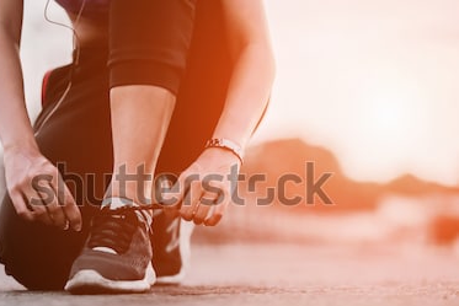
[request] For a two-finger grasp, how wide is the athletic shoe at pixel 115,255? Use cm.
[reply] 10 centimetres.
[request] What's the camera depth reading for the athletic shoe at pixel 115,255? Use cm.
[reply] 152 centimetres.
